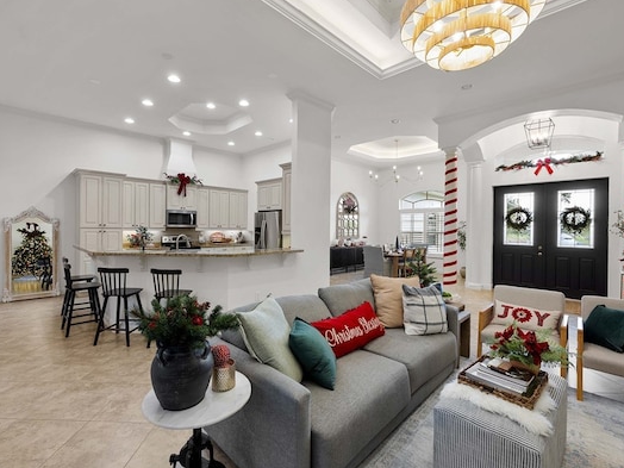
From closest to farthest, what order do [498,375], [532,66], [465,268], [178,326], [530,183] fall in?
[178,326] < [498,375] < [532,66] < [530,183] < [465,268]

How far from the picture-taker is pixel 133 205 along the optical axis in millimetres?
6446

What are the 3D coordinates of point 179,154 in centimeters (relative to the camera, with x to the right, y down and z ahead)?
(-318, -190, 725)

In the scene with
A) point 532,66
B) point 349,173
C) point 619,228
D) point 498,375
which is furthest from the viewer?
point 349,173

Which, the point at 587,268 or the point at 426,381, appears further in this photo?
the point at 587,268

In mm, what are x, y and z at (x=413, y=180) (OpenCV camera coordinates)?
(3148, -1672, 10002)

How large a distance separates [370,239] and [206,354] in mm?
9574

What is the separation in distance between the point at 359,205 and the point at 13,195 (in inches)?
332

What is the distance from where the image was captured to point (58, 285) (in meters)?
5.73

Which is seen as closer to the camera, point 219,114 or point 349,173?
point 219,114

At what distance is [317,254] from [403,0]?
3.36 metres

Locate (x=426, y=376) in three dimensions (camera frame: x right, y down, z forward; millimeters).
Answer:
(848, 1068, 2371)

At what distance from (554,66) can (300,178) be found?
11.3 ft

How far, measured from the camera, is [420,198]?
10170 millimetres

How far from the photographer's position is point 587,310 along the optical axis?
306 centimetres

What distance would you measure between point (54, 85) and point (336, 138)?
5150mm

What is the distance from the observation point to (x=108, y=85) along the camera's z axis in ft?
14.5

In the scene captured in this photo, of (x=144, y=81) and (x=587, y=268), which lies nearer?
(x=144, y=81)

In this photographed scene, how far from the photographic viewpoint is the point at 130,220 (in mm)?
6384

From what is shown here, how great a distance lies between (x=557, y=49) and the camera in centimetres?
374

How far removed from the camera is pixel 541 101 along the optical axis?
480 cm

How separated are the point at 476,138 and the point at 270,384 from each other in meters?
5.70

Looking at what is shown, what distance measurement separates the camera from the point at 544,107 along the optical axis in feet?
15.6
